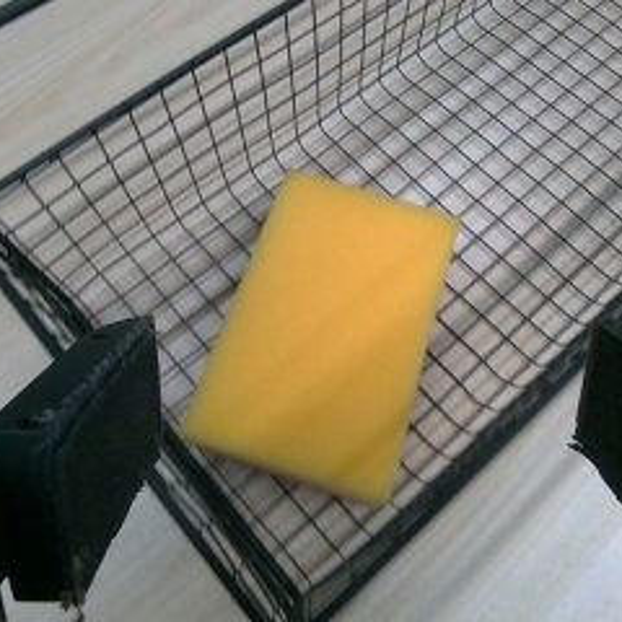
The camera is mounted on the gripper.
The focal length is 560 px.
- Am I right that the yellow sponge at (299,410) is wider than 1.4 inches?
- Yes
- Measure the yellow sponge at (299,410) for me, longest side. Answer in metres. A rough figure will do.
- It measures roughly 0.11 metres.
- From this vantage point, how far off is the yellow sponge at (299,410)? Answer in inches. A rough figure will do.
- The yellow sponge at (299,410) sits about 7 inches away.
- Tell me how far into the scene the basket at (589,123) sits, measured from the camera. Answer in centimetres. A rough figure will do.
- Around 26 centimetres.
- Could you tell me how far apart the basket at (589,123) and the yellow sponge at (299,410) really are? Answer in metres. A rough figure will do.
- About 0.20 metres apart.
